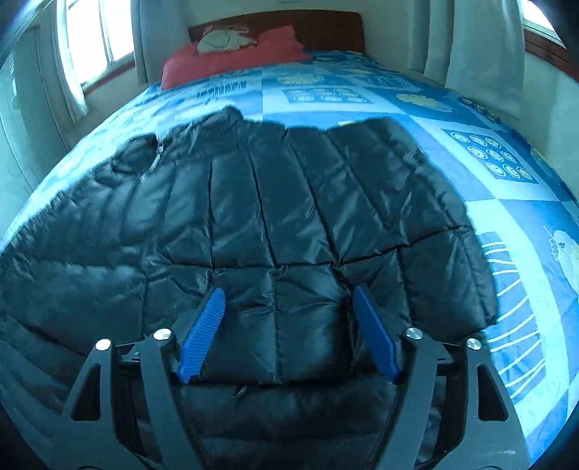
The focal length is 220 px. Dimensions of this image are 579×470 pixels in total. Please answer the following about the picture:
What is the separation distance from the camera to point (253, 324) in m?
0.11

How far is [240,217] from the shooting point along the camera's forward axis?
155 mm

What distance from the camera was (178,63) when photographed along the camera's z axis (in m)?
0.85

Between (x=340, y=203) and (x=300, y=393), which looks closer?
(x=300, y=393)

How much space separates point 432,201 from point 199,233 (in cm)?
16.0

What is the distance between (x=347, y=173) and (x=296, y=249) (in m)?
0.07

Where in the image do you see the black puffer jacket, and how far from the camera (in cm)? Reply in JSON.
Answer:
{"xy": [275, 217], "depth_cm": 15.0}

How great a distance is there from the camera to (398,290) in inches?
4.29

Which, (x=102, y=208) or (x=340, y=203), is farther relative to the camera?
(x=102, y=208)

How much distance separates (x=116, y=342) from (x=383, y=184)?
0.21 metres

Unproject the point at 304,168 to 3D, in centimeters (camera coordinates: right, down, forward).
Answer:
(1.2, -5.3, 17.5)

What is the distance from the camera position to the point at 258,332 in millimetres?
105

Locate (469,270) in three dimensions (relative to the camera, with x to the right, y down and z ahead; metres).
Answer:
(0.101, 0.021, 0.094)

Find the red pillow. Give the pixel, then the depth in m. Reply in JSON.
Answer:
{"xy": [232, 54], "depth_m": 0.839}

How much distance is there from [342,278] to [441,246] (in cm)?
6.3

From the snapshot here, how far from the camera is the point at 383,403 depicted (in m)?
0.07

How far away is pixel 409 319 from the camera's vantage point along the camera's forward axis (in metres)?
0.10

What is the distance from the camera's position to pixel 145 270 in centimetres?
13.1

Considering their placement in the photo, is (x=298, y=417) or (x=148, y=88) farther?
(x=148, y=88)
